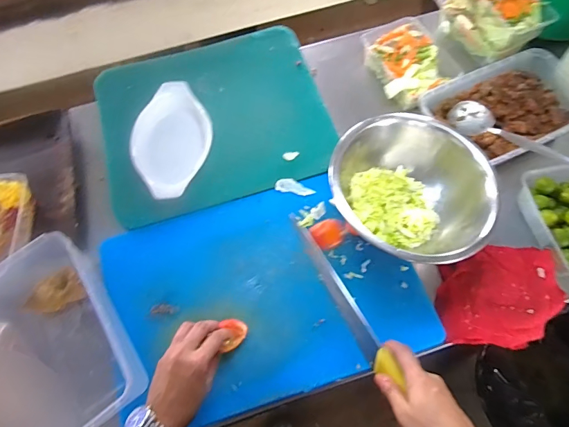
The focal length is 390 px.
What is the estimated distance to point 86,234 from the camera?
24.75 inches

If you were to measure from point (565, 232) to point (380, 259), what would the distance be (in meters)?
0.263

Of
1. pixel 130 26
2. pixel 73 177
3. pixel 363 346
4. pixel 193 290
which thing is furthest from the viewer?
pixel 73 177

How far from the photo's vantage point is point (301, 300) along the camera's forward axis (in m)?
0.565

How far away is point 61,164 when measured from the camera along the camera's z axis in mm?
681

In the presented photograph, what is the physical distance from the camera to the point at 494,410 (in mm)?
872

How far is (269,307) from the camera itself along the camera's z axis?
56.6 cm

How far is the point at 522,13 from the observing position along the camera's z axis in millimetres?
704

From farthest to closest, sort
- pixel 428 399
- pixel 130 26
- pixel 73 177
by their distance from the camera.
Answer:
pixel 73 177, pixel 428 399, pixel 130 26

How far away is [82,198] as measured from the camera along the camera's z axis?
0.653 meters

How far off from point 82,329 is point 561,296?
686 mm

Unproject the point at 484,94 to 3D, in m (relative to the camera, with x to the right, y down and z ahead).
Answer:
(0.339, -0.202, 0.667)

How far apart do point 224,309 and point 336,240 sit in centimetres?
19.5

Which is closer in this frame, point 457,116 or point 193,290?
point 193,290

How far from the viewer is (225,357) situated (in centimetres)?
53.3

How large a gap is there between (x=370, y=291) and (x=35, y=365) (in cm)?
48.2

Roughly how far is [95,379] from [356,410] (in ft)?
2.927

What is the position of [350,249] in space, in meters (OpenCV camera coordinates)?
(0.100, 0.055, 0.594)

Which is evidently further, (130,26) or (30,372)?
(30,372)

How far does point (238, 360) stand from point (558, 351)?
0.998m

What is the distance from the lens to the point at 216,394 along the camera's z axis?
52.1 centimetres

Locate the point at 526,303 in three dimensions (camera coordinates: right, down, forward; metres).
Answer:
(0.344, 0.128, 0.557)

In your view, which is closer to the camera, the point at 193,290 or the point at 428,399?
the point at 428,399
